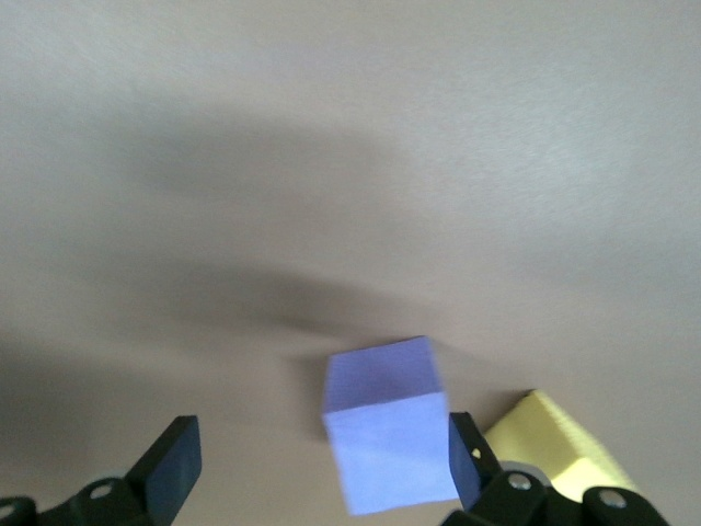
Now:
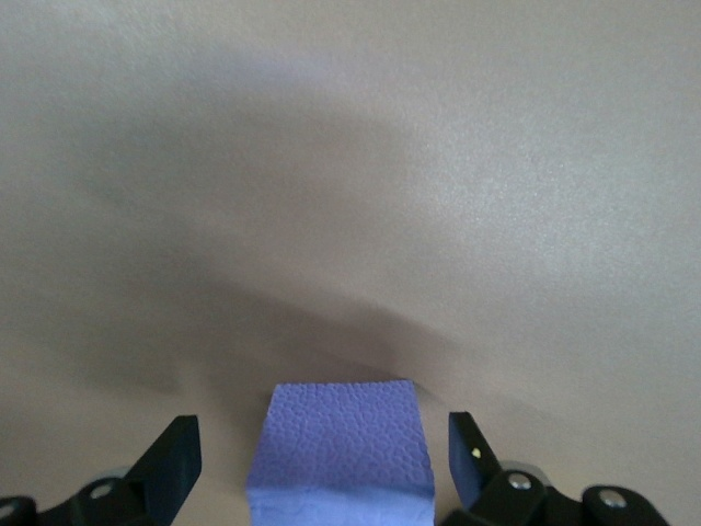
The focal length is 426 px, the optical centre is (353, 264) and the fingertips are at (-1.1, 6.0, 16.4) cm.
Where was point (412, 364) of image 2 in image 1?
[424, 326]
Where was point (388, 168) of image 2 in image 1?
[373, 179]
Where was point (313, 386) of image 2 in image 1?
[357, 351]
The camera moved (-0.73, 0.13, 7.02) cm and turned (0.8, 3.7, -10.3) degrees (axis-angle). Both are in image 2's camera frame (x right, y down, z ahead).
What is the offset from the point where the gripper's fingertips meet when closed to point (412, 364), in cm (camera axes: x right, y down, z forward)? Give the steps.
Match in image 1: (424, 326)
Lens distortion: small
Corrected for the turn = (424, 326) rotated by (-0.8, -3.7, 10.3) degrees = (384, 341)
Parallax in x = 384 − 412 = -28 px
Pixels from centre = 384 − 353 = 31 px
Depth = (focal length × move right − pixels from centre × move ahead) / parallax = (426 × (-0.73) − 31 × 7.02) / (-28) = (-310.98 − 217.62) / (-28) = -528.6 / (-28) = 18.9 cm
Right of the camera = (x − centre x) × depth / focal length = (412 − 353) × 18.9 / 426 = 2.6 cm
Down from the camera = (y − centre y) × depth / focal length = (364 − 264) × 18.9 / 426 = 4.4 cm
From the fingertips = (right, down, depth) − fingertips = (2.6, 4.4, 18.9) − (-1.1, 6.0, 16.4) = (3.7, -1.6, 2.5) cm
Between the fingers? no
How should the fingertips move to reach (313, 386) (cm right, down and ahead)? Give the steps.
Match in image 1: (357, 351)
Lens distortion: small
Corrected for the turn = (357, 351) rotated by (-0.8, -3.7, 10.3) degrees = (313, 354)
Parallax in y = 354 − 386 = -32 px
Pixels from centre = 354 − 264 = 90 px
Depth = (focal length × move down − pixels from centre × move ahead) / parallax = (426 × 0.13 − 90 × 7.02) / (-32) = (55.38 − 631.8) / (-32) = -576.42 / (-32) = 18.0 cm
Right of the camera = (x − centre x) × depth / focal length = (313 − 353) × 18.0 / 426 = -1.7 cm
Down from the camera = (y − centre y) × depth / focal length = (386 − 264) × 18.0 / 426 = 5.2 cm
From the fingertips = (right, down, depth) − fingertips = (-1.7, 5.2, 18.0) − (-1.1, 6.0, 16.4) = (-0.6, -0.8, 1.6) cm
Between the fingers? no
